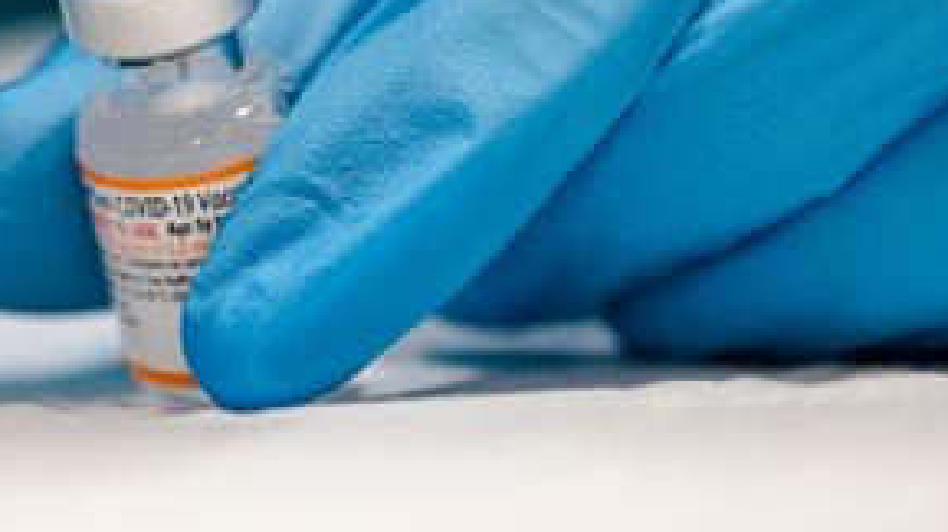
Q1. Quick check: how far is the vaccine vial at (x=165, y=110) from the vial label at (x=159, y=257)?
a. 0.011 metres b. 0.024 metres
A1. a

